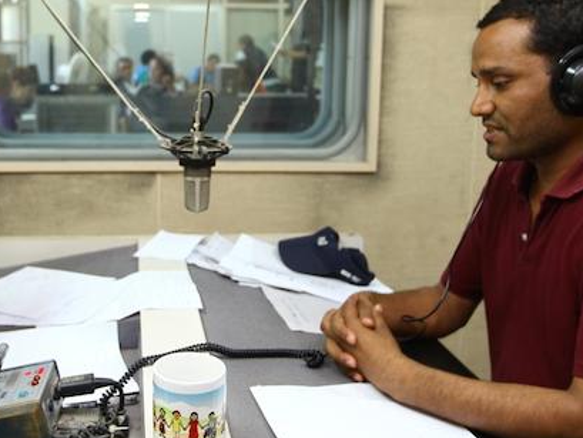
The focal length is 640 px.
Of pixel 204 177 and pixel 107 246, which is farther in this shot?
pixel 107 246

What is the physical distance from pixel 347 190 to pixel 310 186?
0.41ft

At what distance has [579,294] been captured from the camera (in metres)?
1.16

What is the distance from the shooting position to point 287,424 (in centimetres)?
98

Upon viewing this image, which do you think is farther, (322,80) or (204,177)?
(322,80)

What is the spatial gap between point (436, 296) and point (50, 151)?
1.27 meters

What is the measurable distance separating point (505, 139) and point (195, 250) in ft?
2.81

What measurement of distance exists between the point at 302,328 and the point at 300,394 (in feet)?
0.88

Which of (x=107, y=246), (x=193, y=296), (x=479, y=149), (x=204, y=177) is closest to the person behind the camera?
(x=204, y=177)

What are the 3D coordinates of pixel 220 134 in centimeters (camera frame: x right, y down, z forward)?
(-24, -28, 213)

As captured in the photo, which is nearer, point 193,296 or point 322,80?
point 193,296

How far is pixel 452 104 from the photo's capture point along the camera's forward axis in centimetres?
216

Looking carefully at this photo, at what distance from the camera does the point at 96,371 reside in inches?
43.2

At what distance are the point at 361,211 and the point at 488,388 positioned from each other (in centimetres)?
118

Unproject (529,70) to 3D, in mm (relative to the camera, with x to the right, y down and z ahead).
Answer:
(394, -255, 1155)

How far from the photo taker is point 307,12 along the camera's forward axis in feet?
6.96

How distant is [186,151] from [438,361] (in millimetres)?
647

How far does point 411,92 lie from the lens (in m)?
2.13

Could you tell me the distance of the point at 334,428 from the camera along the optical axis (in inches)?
38.8

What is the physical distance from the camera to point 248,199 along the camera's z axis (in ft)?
6.90

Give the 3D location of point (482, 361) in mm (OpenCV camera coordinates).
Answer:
(643, 485, 2464)

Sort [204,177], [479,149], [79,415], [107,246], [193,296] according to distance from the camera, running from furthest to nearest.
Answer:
[479,149] > [107,246] > [193,296] > [204,177] > [79,415]

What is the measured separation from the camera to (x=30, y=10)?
192 centimetres
